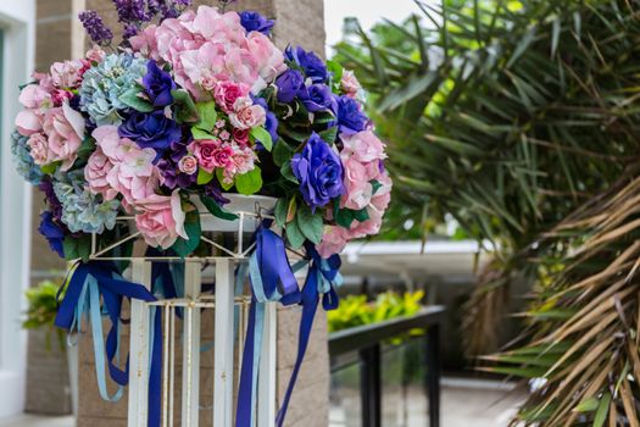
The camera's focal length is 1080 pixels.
the blue rose at (x=318, y=172) physical width ... 0.06 m
the pink rose at (x=64, y=133) real-world length ... 0.09 m
the blue rose at (x=318, y=172) overall length ... 0.10 m
